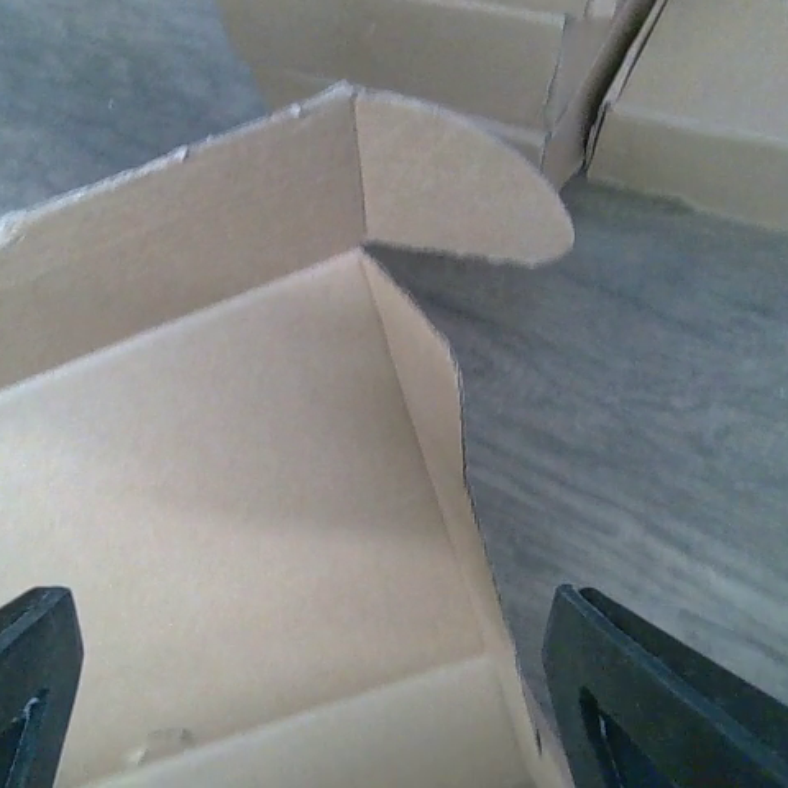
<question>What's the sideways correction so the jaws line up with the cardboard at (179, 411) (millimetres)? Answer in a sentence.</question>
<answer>To be in line with the cardboard at (179, 411), the fingertips should slide 41 millimetres to the left.</answer>
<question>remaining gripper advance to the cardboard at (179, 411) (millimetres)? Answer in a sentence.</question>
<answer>The forward offset of the cardboard at (179, 411) from the gripper's fingertips along the gripper's pointing direction is 105 millimetres.</answer>
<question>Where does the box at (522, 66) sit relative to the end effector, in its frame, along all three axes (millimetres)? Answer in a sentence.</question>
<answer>In gripper coordinates, the offset from the fingertips to the box at (522, 66) is 93 millimetres to the right, 84 millimetres up and 246 millimetres forward.</answer>
